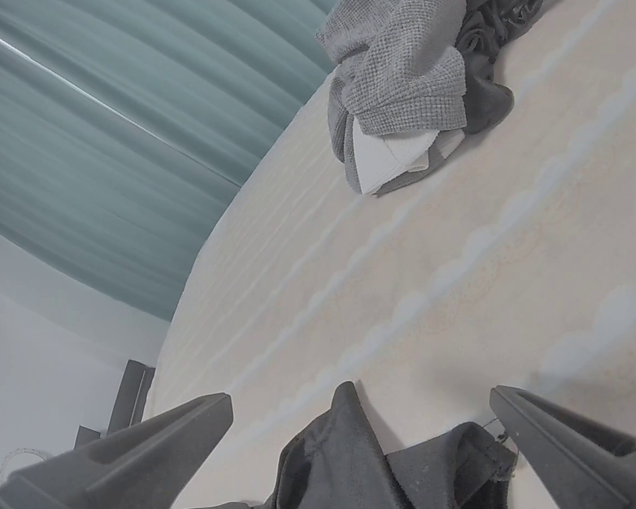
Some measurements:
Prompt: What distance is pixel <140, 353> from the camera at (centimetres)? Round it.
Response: around 212 centimetres

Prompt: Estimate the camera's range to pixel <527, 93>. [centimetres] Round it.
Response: around 15 centimetres

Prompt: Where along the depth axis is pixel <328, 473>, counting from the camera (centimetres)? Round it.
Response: around 15 centimetres

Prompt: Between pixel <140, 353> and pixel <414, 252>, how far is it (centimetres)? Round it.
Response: around 263 centimetres

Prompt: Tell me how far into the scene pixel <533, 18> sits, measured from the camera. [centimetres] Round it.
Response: around 17 centimetres

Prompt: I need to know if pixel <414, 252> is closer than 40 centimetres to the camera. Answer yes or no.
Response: yes

